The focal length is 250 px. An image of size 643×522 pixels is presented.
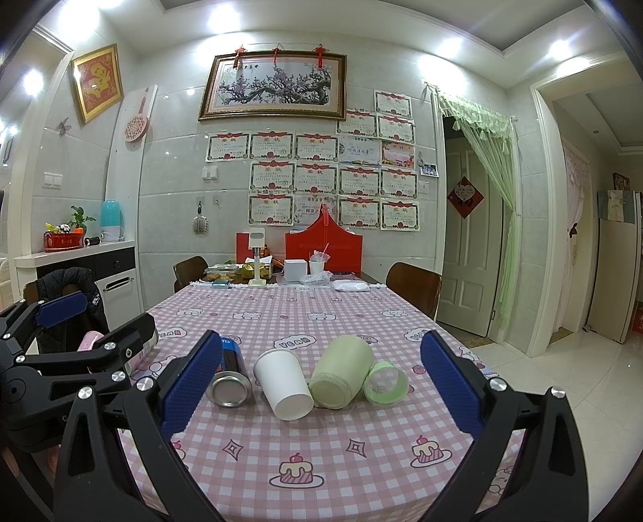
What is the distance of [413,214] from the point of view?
5.075ft

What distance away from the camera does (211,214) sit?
1415 mm

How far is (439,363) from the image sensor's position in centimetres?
8.8

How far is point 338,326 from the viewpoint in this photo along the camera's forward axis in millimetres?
614

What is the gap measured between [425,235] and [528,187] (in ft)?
3.922

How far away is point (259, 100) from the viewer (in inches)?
51.94

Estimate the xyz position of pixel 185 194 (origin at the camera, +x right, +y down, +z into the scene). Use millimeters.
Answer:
(-859, -436, 1375)

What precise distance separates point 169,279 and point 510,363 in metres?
2.644

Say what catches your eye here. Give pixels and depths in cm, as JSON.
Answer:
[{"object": "tabletop", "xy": [321, 454], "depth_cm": 22.1}, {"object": "paper cup", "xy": [282, 384], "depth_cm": 28.4}, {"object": "can", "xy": [229, 379], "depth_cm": 27.9}, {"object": "jar", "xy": [340, 371], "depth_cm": 30.1}, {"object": "small lid-like cup", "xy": [386, 381], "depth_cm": 32.2}]

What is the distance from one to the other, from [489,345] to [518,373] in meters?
0.521

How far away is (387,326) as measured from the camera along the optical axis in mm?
609

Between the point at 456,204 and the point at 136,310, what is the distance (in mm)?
2922

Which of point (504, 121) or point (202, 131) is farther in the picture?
point (504, 121)

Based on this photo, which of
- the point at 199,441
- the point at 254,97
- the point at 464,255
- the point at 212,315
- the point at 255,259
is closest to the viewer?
the point at 199,441

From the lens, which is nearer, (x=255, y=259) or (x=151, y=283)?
(x=255, y=259)

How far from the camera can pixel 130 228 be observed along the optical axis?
1332 mm

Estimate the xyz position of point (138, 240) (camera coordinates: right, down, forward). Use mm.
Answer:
(-1254, -151, 1375)

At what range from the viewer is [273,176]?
4.670 feet
